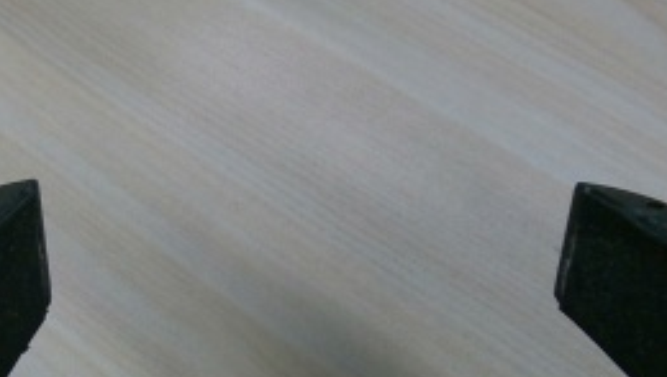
Let me know the depth of the point at 242,34. I need it in millimetres. Leave out the unit.
Answer: 178
How far is the point at 542,319 away from the point at 234,370 (millimetres)? Leave out the unit.
Answer: 82
More than 240 mm between the camera and the point at 542,319? Return a boolean.
Answer: False
Quick check: how far is the point at 85,162 from the point at 26,114 (millimetres)? Leave out the unit.
Answer: 28
